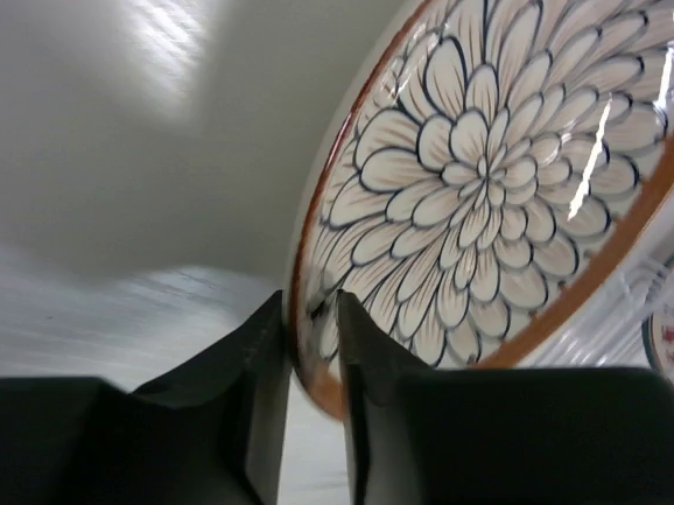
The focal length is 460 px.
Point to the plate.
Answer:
(481, 183)

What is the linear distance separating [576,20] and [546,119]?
0.113 ft

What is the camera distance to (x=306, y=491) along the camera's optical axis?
27.2 centimetres

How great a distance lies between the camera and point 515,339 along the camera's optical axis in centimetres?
22.6

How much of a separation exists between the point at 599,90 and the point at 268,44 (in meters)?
0.139

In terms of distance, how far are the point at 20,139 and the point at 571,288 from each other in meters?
0.231

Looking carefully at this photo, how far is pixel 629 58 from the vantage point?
6.84 inches

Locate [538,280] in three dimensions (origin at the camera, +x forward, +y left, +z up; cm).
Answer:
(21.8, -9.6, -1.3)

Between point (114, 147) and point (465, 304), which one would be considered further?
point (465, 304)

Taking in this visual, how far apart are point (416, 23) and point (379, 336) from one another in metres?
0.085

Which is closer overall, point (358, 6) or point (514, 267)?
point (358, 6)

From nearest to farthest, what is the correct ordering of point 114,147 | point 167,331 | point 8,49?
point 8,49 → point 114,147 → point 167,331

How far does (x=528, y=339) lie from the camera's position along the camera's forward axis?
0.753 feet

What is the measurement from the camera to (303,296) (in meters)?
0.146

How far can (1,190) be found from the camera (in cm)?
9.4

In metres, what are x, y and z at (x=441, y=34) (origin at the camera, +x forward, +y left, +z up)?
(0.128, -0.030, 0.062)

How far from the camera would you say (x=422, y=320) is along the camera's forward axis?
197mm

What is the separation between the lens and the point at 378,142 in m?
0.138
